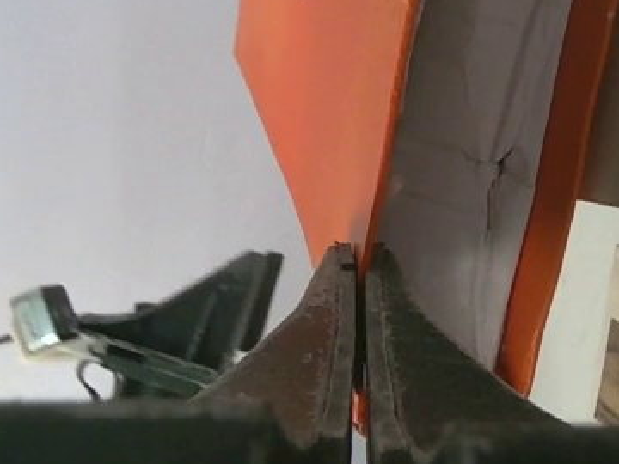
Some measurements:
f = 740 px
At what distance from the camera does the spot at pixel (x=454, y=272) appear?
Around 0.148 m.
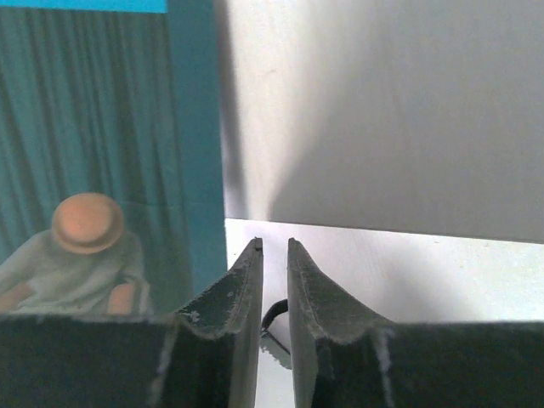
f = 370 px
At what distance from the camera does the spot at pixel (x=280, y=201) appear?
Around 0.142 m.
